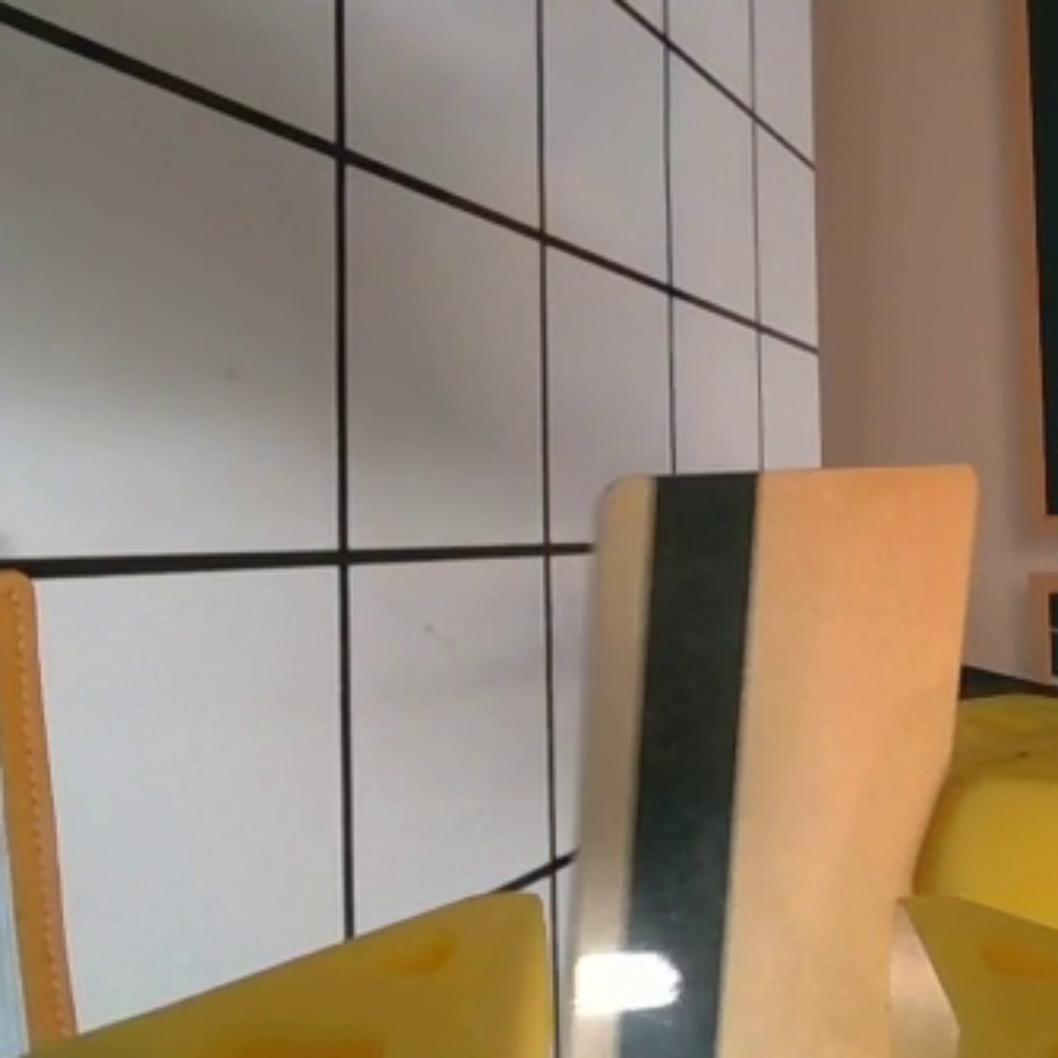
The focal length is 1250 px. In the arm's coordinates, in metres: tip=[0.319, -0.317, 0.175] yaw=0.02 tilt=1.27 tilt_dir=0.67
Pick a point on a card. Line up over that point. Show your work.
Card: pixel (772, 775)
Going straight down, the gripper lands: left of the image
Gap right in the image ≈ 0.021 m
Gap up in the image ≈ 0.012 m
Image right, in the arm's axes = (cos(yaw), sin(yaw)) = (cos(0.02), sin(0.02)) = (1.000, 0.020)
Image up, in the arm's axes = (-sin(yaw), cos(yaw)) = (-0.020, 1.000)
Move = gap right × image right + gap up × image up = 0.021 × (1.000, 0.020) + 0.012 × (-0.020, 1.000) = (0.021, 0.012) m
Target = tip + move = (0.319, -0.317) + (0.021, 0.012) = (0.340, -0.305) m
Length of the move = √(0.021² + 0.012²) = 0.024 m
Lined up before the move (within 0.02 m)? 0.024 ≥ 0.02, so no
